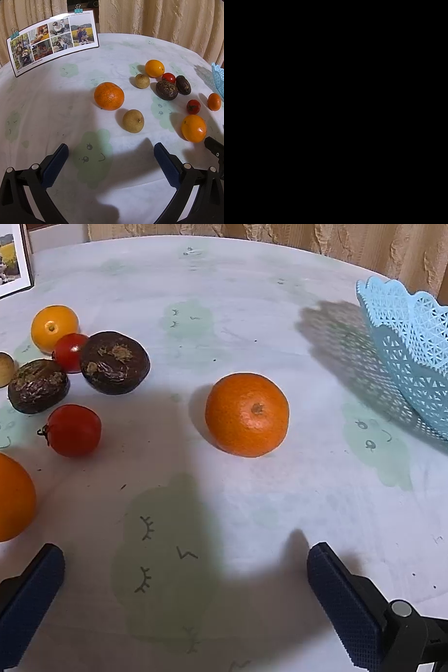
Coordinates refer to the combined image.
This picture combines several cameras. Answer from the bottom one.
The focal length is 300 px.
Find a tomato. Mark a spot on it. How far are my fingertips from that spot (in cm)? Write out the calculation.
Where the fingertips would meet: pixel (185, 546), depth ≈ 12.9 cm
Tomato: pixel (73, 430), depth ≈ 13.1 cm
Ahead = object depth − fingertip depth = 13.1 − 12.9 = 0.2 cm
Right of the fingertips ≈ -5.1 cm
Down from the fingertips ≈ -5.2 cm
Distance = √(ahead² + right² + down²) = √(0.2² + (-5.1)² + (-5.2)²) = 7.3 cm
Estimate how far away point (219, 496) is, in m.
0.13
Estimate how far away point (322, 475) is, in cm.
13.7
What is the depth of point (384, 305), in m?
0.20
